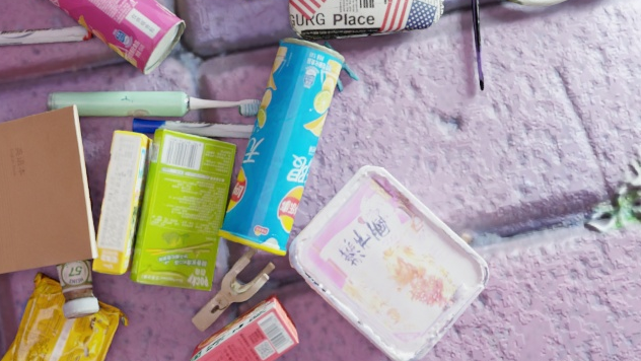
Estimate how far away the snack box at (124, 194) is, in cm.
94.0
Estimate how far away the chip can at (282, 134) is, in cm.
94.0
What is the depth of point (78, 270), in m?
0.908
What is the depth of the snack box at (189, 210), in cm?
95.3
